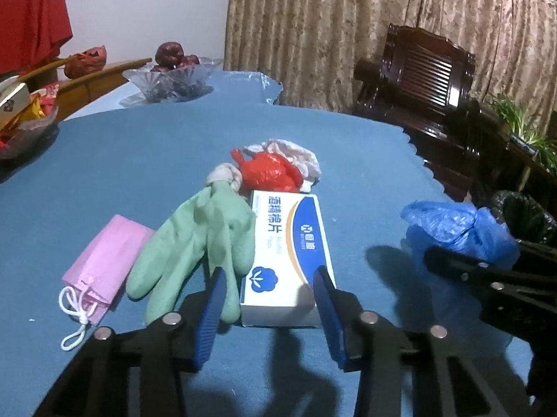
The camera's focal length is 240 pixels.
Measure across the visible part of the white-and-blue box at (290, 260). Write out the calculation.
Physical span ≈ 4.8 cm
Endpoints: (254, 258), (331, 264)
Span in the image = √((331 - 254)² + (264 - 258)²) = 77 px
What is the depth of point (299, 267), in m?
0.144
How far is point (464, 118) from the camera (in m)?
1.005
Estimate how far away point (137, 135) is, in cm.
34.7
